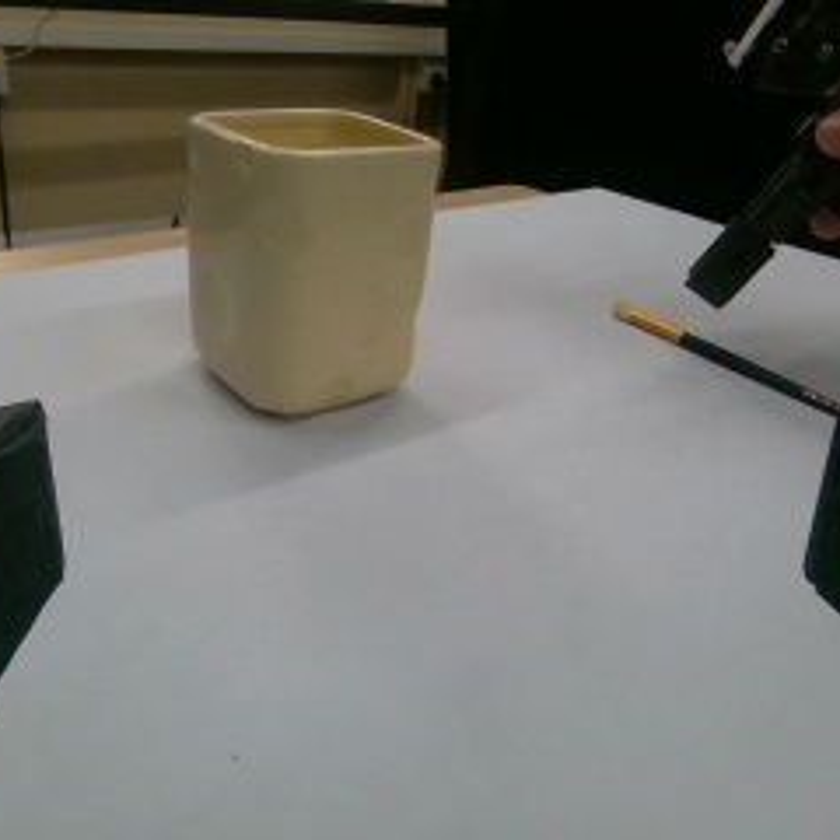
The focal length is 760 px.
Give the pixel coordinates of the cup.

(313, 260)

